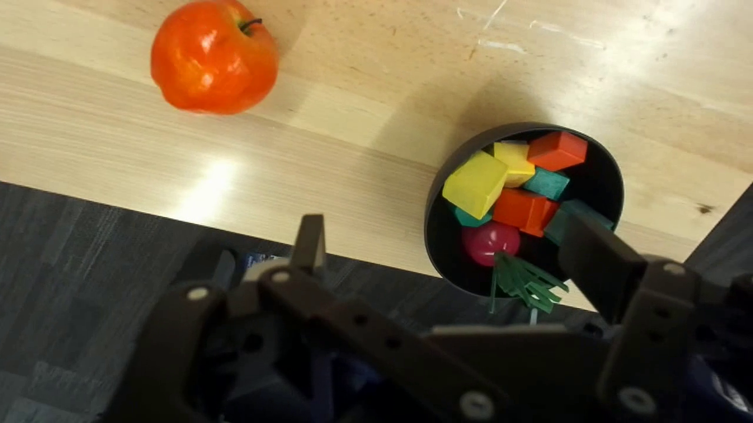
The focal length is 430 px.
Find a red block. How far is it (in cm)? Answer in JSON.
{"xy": [557, 148], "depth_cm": 34.3}
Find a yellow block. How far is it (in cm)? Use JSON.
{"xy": [474, 184], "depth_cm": 35.2}
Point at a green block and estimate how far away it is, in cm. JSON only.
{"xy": [547, 184], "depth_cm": 39.1}
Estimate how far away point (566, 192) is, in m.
0.403
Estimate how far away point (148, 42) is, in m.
0.346
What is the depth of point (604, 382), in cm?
7.1
